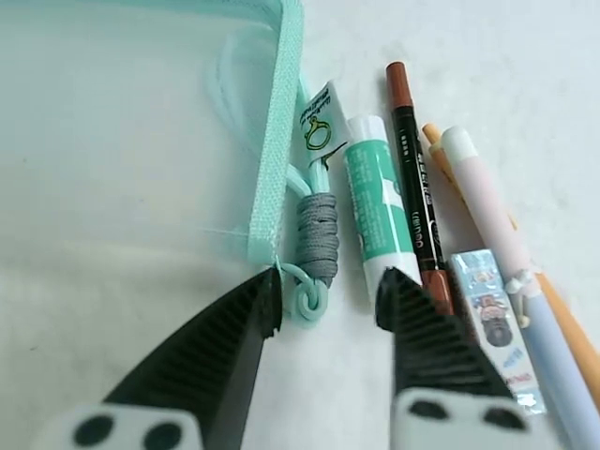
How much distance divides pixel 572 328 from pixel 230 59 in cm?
18.2

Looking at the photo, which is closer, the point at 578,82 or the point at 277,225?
the point at 277,225

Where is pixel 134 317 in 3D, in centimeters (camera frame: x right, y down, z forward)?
(-6.5, 3.4, 15.8)

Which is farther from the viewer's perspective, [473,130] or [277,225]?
[473,130]

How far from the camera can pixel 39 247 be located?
16.2 centimetres

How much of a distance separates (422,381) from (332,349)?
79 mm

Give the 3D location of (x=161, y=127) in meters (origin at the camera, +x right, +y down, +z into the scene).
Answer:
(-0.064, -0.042, 0.182)

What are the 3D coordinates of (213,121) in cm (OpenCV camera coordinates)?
(-4.2, -4.6, 18.5)

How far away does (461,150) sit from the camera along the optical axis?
0.550ft

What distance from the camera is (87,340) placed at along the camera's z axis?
154mm

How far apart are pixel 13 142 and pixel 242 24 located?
0.112 m

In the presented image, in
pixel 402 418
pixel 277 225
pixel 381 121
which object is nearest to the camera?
pixel 402 418

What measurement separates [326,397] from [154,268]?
82 mm

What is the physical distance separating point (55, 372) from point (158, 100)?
0.115 m

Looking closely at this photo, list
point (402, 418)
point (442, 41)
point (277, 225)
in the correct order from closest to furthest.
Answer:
point (402, 418) < point (277, 225) < point (442, 41)

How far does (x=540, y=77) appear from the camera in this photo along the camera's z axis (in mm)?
210

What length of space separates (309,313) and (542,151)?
13.5 centimetres

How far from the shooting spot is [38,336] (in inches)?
6.01

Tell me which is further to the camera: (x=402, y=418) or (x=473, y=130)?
(x=473, y=130)

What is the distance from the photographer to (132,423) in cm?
7.2

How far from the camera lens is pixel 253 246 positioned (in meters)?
0.142

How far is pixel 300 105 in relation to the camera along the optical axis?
178 mm

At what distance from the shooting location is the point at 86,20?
195 millimetres
